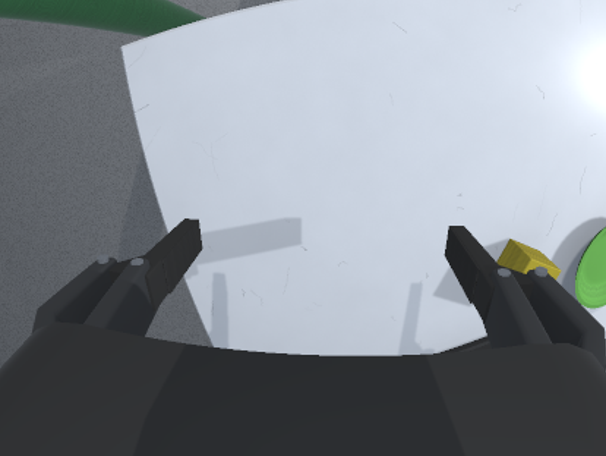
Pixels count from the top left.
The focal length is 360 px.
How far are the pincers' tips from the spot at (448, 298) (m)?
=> Around 0.115 metres, I'd say.
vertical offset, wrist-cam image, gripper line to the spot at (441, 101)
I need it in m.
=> Target offset 0.056 metres up.
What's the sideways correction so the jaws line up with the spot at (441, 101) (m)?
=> Probably 0.062 metres to the right.
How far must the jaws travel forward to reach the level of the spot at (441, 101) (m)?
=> 0.049 metres or so.
